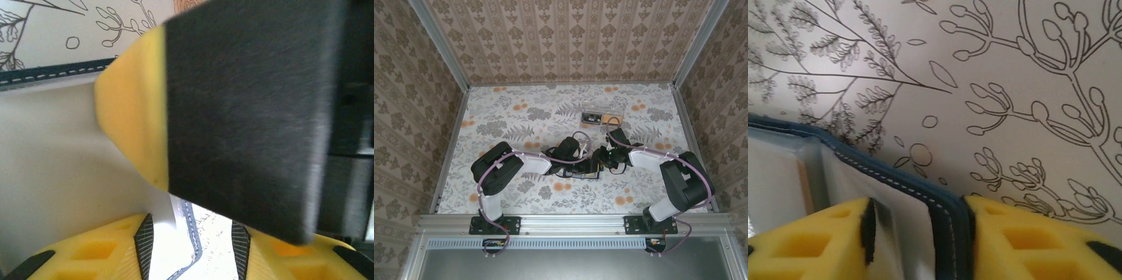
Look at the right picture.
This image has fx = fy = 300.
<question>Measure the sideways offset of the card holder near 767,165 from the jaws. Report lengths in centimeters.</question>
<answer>left 6.9cm</answer>
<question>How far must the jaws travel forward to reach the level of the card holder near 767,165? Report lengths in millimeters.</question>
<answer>about 42mm</answer>
